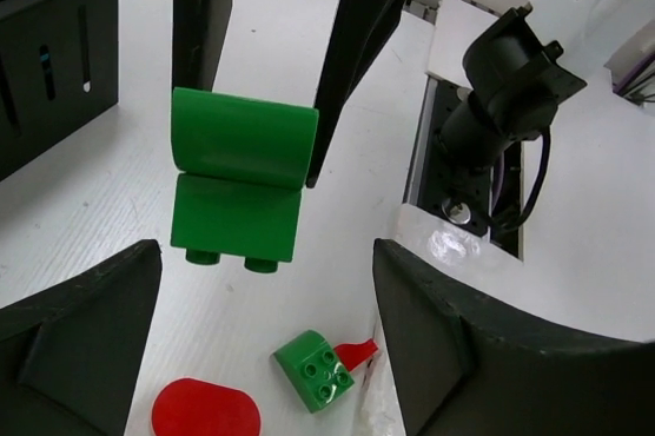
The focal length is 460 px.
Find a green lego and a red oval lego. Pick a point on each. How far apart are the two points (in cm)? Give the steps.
Green lego: pixel (308, 359), depth ≈ 30.8 cm
Red oval lego: pixel (205, 421), depth ≈ 26.0 cm
Offset across the image ≈ 6.4 cm
Depth offset = 30.8 - 26.0 = 4.8 cm
Distance = sqrt(offset across the image^2 + depth offset^2) = sqrt(6.4^2 + 4.8^2) = 8.0 cm
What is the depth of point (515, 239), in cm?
45.2
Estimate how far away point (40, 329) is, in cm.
8.0
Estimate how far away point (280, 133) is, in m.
0.101
